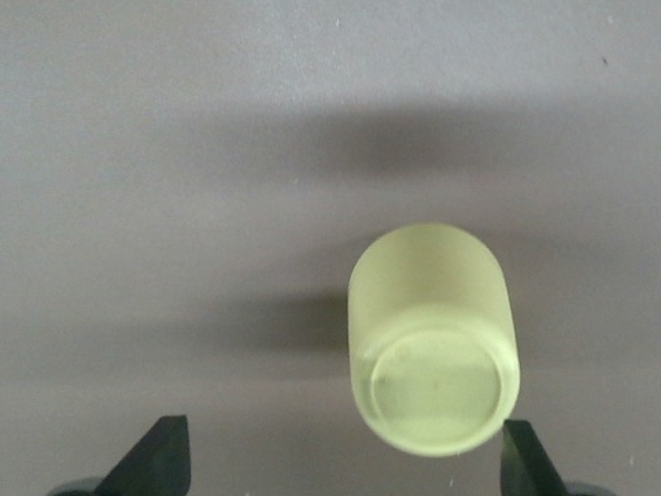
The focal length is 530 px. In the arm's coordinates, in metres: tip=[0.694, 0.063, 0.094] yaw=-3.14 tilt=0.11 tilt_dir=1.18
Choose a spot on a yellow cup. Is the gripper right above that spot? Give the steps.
Yellow cup: at (432, 345)
Going straight down, the gripper lands at: (355, 407)
Error right in the image ≈ 0.026 m
Error up in the image ≈ 0.024 m
Image right, in the arm's axes = (cos(yaw), sin(yaw)) = (cos(-3.14), sin(-3.14)) = (-1.000, -0.002)
Image up, in the arm's axes = (-sin(yaw), cos(yaw)) = (0.002, -1.000)
Move = error right * image right + error up * image up = 0.026 * (-1.000, -0.002) + 0.024 * (0.002, -1.000) = (-0.026, -0.024) m
New position = tip + move = (0.694, 0.063) + (-0.026, -0.024) = (0.668, 0.039) m
Distance to move = sqrt((-0.026)^2 + (-0.024)^2) = 0.035 m
Lined up (within 0.02 m)? 0.035 >= 0.02, so no
